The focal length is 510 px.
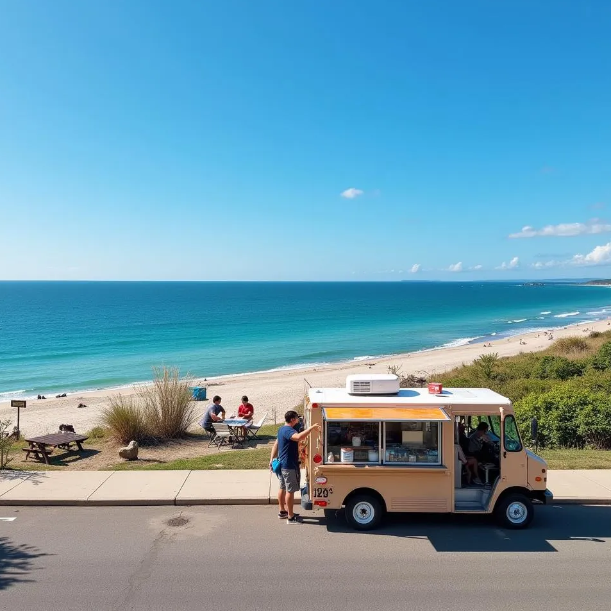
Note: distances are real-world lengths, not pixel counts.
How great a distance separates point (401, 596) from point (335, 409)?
2.51m

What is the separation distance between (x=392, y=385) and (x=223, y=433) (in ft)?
22.1

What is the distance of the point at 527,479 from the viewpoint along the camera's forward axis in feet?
24.6

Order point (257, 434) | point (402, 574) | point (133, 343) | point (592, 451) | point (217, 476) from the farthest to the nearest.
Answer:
point (133, 343), point (257, 434), point (592, 451), point (217, 476), point (402, 574)

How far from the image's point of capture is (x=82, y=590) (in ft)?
19.0

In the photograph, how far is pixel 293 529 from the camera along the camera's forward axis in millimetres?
7652

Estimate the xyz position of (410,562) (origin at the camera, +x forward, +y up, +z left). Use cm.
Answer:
(656, -328, -134)

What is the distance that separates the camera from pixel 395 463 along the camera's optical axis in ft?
24.4

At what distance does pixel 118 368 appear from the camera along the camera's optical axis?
135ft

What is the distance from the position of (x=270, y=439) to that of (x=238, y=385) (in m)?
19.0

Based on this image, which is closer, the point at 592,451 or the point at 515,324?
the point at 592,451

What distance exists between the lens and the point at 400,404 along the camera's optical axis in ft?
24.7

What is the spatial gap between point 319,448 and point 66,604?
11.8 ft

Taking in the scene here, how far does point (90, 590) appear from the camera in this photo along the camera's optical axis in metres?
5.81

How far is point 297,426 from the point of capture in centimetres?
817

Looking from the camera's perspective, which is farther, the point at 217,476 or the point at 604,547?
the point at 217,476

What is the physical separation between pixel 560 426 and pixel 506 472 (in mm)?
6832

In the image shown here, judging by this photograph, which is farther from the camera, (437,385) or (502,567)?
(437,385)

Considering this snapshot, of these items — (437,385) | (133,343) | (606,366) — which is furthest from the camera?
(133,343)

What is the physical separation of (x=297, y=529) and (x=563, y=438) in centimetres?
875

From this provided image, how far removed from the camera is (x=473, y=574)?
6.25 meters

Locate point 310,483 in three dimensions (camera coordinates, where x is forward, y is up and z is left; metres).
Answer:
(7.56, -2.62, -0.08)

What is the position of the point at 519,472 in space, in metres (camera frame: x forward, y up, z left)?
(7.49, -2.44, -3.12)
